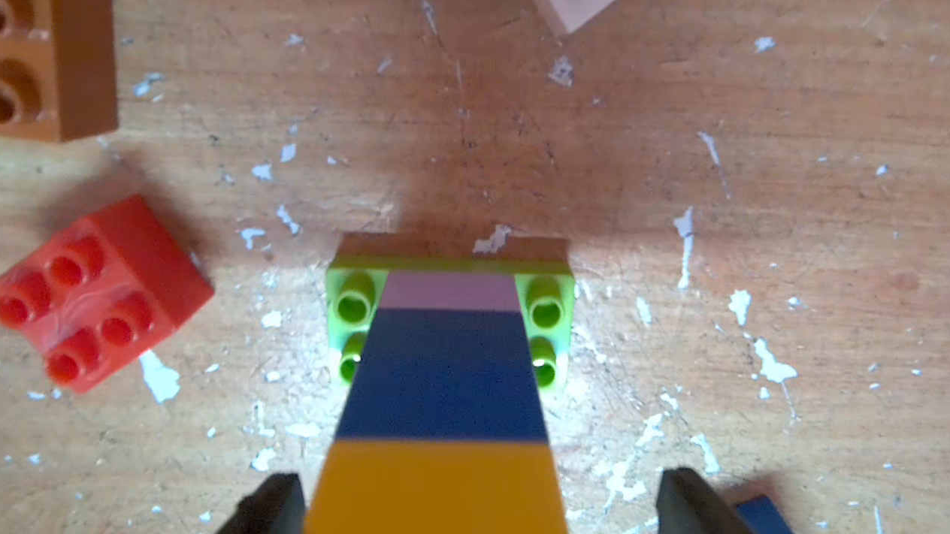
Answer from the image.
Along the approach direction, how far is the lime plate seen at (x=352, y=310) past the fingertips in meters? roughly 0.042 m
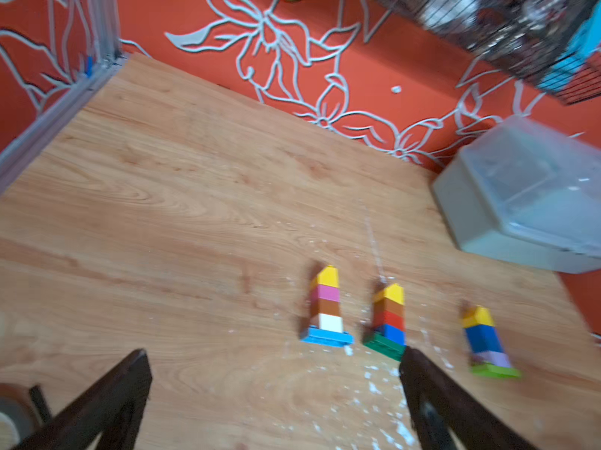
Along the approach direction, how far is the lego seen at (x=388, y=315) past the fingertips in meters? roughly 0.202 m
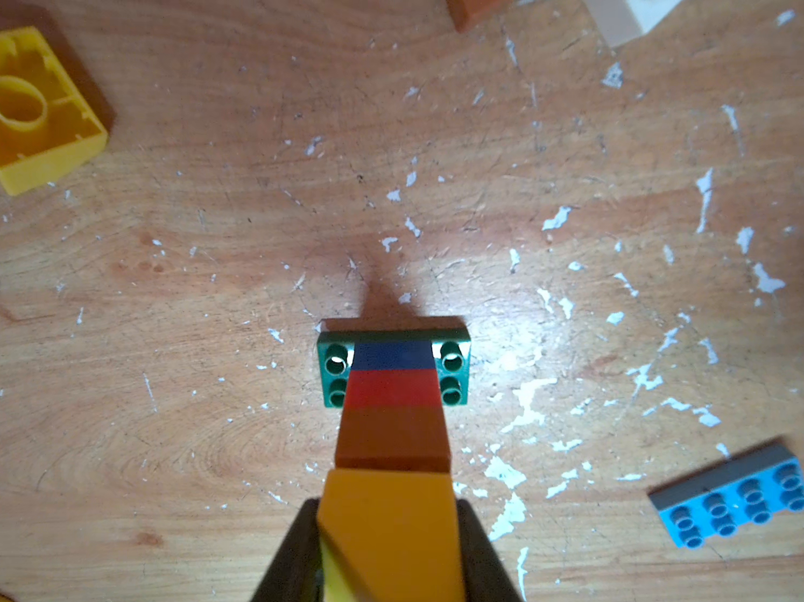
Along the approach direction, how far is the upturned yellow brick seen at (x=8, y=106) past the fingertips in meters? roughly 0.063 m
